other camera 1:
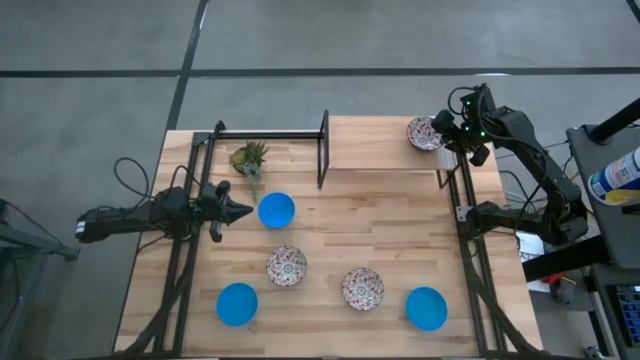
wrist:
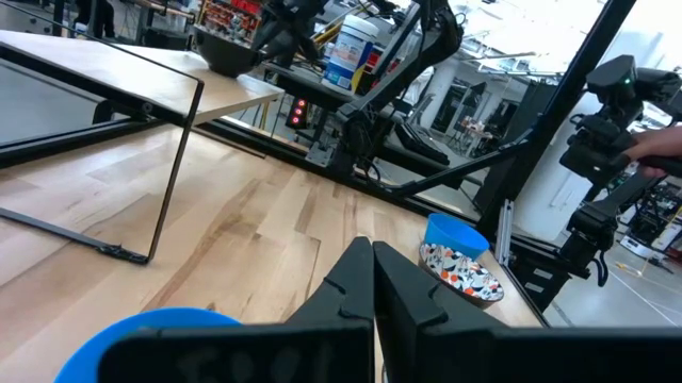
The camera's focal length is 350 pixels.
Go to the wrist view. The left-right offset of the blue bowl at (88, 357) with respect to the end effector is 6 in left.
